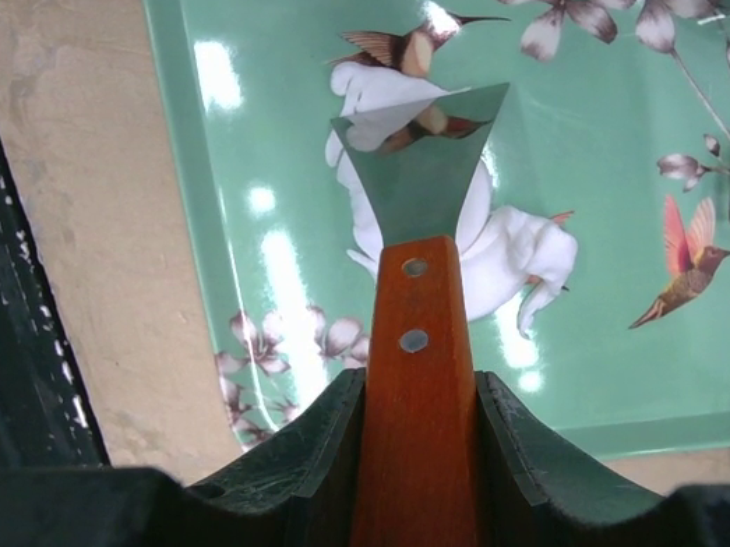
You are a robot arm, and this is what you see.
How far is the green tray at [610, 359] from where the picture was taken? Answer in centimetres. Tell me briefly. Its depth is about 30.1 centimeters.
Between pixel [292, 102] and the scraper at [415, 177], what's closest to the camera? Tell me briefly. The scraper at [415, 177] is in front.
Judge whether pixel [342, 186] lies more than 60 centimeters away from the camera. no
How far does the camera sit from the dough at [515, 250]? Answer in centimetres. Tell me briefly. It's 27.5 centimeters away.
For this image, is pixel [486, 466] less than 4.4 centimeters away from the camera? no
Between the dough at [515, 250] and pixel [292, 102], what's the distance? Answer in centimetres. Tell me briefly. Looks like 12.6 centimeters.
Distance of pixel [613, 124] from the lens? Answer in centimetres. Tell me briefly. Approximately 27.7 centimeters.
From the camera's point of view, is pixel [265, 81] more than 20 centimeters away? yes
